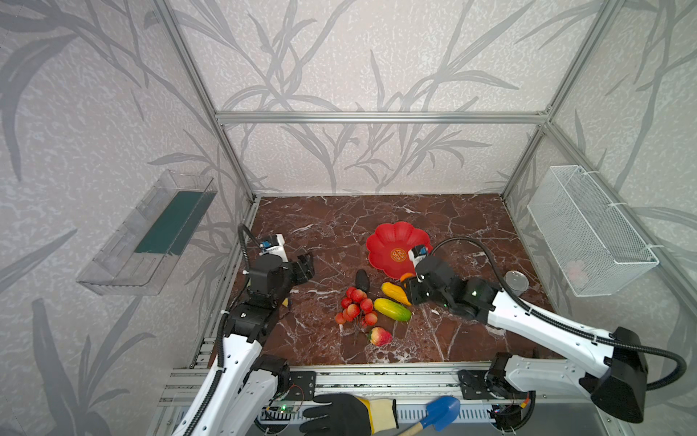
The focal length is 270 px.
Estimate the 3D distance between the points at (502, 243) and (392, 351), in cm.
62.1
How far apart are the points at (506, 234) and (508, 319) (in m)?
0.700
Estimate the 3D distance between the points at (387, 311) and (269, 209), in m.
0.691
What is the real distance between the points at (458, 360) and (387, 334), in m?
0.225
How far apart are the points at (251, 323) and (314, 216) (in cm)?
68.7
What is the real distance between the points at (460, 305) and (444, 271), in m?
0.074
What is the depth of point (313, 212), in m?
1.177
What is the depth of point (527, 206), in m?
0.934
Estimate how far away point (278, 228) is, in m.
1.123
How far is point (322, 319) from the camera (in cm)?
88.0
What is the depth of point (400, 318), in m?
0.855
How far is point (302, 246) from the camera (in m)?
1.063
